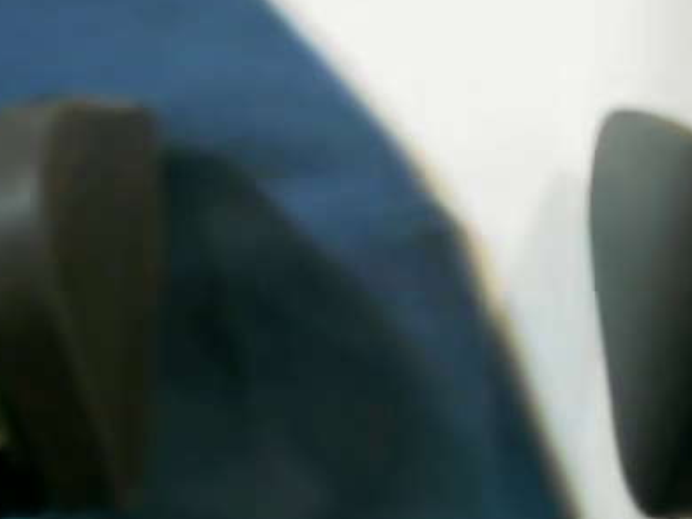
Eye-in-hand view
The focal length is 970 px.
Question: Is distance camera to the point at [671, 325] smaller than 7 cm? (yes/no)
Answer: no

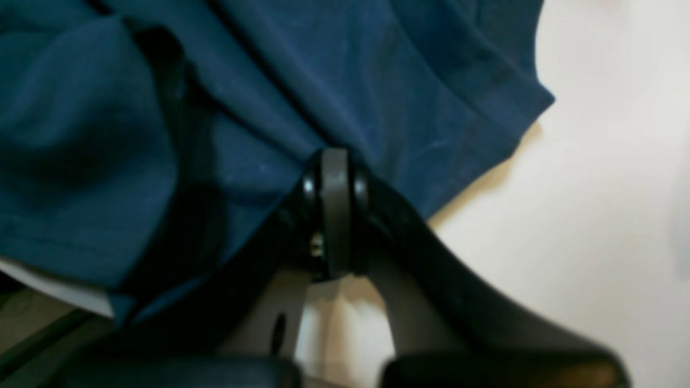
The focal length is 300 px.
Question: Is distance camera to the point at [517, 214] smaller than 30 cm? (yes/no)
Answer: yes

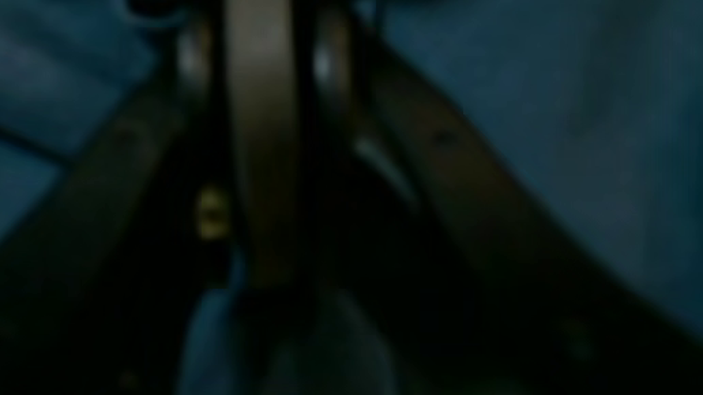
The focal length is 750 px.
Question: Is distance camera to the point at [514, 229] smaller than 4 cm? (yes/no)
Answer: no

